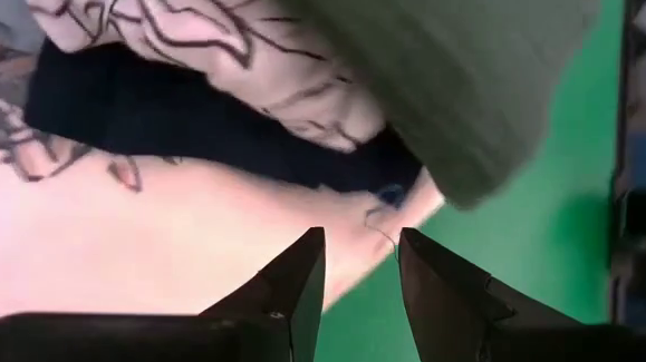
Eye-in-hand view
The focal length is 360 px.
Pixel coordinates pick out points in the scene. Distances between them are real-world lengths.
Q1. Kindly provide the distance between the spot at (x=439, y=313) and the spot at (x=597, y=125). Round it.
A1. 0.31 m

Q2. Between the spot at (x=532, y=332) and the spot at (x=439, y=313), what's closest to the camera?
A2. The spot at (x=532, y=332)

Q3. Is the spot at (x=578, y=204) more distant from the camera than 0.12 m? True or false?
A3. True

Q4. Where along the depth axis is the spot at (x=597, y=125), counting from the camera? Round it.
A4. 0.30 m

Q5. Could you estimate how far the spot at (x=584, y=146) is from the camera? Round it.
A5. 0.28 m

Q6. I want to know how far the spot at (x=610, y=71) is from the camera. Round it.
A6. 0.32 m

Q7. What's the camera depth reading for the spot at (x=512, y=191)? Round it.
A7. 0.24 m

